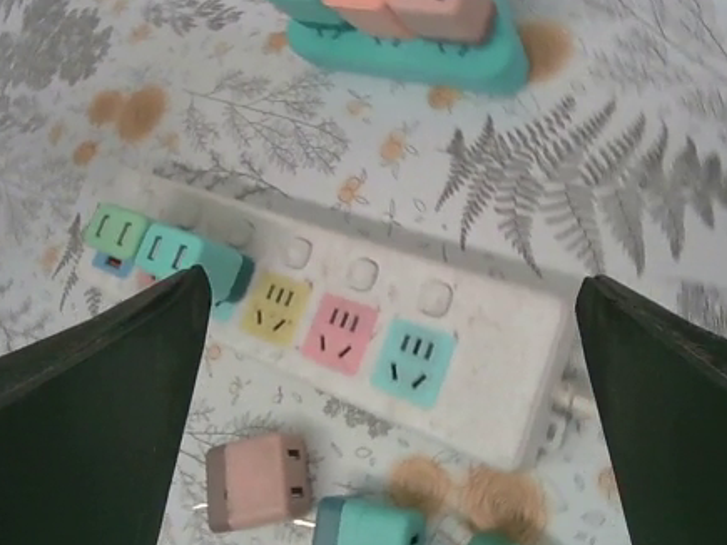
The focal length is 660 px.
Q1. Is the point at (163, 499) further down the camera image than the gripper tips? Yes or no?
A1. Yes.

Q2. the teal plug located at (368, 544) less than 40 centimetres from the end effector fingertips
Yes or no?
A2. Yes.

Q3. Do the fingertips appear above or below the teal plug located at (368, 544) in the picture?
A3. Above.

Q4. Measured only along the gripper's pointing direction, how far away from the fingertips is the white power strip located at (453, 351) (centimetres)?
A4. 6 centimetres.

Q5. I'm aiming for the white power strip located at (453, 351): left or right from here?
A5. Right.

